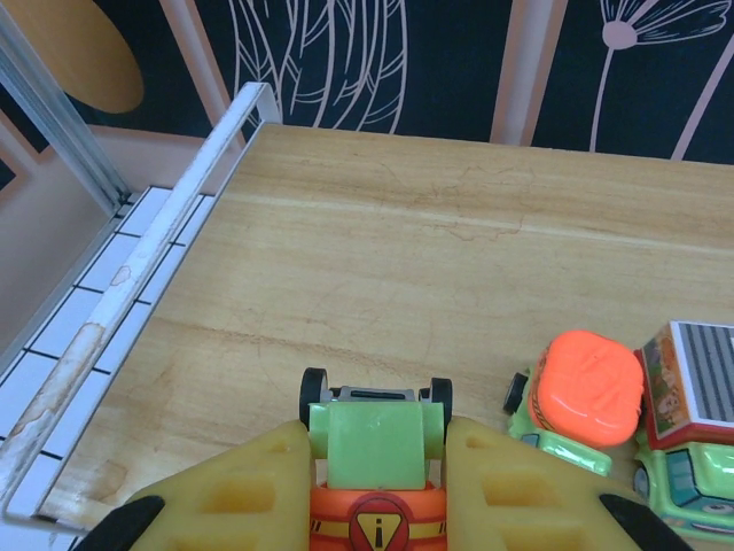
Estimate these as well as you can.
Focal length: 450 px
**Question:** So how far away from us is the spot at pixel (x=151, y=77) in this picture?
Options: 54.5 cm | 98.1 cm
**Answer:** 54.5 cm

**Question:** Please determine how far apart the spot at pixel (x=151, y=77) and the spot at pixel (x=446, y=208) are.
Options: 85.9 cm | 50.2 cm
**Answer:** 50.2 cm

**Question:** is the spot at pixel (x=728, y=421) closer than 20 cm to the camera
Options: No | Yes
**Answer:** Yes

